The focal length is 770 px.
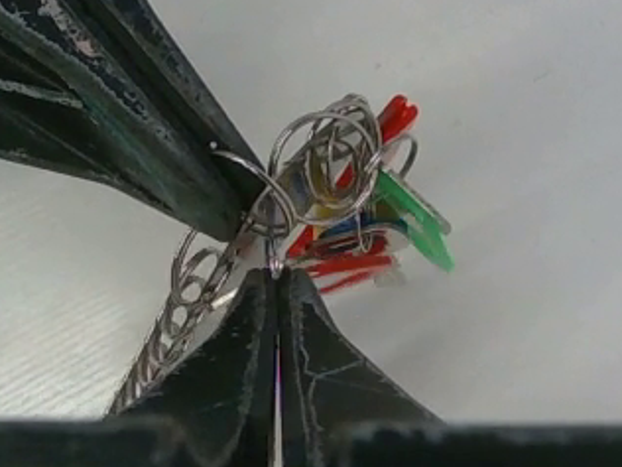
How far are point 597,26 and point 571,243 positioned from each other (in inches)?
3.99

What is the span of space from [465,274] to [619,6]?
0.144 m

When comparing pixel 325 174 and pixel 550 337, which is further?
pixel 550 337

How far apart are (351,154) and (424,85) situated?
0.606 ft

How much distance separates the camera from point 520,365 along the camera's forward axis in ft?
0.969

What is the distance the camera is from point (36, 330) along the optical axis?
29.8 cm

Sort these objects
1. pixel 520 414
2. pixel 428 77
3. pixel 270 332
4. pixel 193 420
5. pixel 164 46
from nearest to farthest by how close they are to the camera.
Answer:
1. pixel 193 420
2. pixel 270 332
3. pixel 164 46
4. pixel 520 414
5. pixel 428 77

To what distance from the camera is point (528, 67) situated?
33.1 centimetres

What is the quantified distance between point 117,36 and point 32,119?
36 mm

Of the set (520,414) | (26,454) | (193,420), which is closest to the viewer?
(26,454)

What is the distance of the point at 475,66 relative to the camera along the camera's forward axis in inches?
13.06

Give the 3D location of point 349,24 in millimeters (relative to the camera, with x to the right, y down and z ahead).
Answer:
(17, -93, 337)

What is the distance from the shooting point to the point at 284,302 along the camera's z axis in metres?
0.124

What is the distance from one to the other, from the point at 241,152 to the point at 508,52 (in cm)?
22.6

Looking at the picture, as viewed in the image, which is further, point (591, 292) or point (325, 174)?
point (591, 292)

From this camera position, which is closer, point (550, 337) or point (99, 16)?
point (99, 16)

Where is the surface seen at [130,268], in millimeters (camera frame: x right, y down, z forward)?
(-72, 14, 305)

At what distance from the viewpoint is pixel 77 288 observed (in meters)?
0.303

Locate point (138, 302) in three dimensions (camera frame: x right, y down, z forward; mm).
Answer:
(-68, 27, 302)

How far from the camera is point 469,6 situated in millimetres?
340

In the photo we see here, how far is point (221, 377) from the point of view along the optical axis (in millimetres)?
92

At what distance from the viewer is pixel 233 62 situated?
0.332 meters

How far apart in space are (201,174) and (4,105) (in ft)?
0.162
